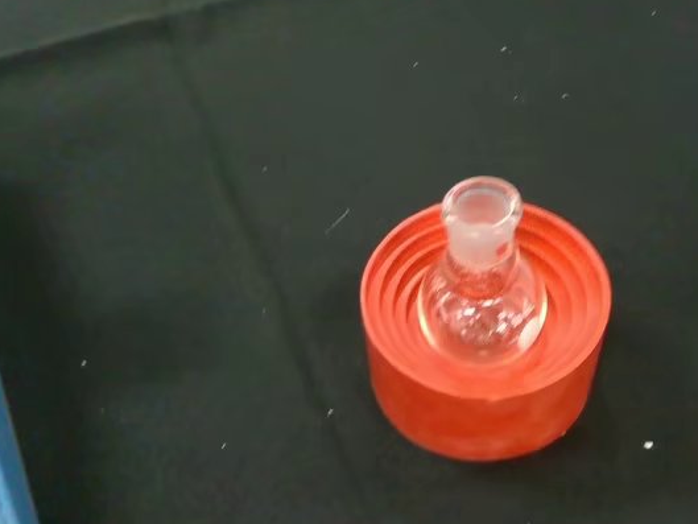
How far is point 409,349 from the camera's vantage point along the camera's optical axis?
0.300 meters

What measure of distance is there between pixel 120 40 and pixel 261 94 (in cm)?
10.9

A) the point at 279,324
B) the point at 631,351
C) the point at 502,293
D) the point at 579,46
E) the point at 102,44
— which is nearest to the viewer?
the point at 502,293

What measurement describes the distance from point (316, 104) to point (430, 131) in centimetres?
6.9

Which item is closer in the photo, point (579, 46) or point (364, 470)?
point (364, 470)

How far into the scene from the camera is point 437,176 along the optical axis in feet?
1.346

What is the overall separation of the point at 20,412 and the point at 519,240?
0.220 metres

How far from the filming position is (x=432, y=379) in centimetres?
28.5

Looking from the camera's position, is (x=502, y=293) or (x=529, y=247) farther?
(x=529, y=247)

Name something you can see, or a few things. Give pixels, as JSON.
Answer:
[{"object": "red ribbed ring stand", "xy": [482, 421]}, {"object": "small clear glass round-bottom flask", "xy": [483, 288]}]

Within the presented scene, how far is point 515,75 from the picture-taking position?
0.456 metres

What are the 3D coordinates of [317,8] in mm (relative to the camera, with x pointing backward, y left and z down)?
(-513, 20, -159)

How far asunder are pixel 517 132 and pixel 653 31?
0.388ft

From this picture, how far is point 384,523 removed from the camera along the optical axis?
29.8 centimetres

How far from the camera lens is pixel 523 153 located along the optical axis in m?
0.415

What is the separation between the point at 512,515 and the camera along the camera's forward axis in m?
0.295

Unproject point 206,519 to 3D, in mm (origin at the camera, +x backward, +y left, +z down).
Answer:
(-306, 54, 97)

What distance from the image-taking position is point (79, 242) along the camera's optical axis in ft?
1.325
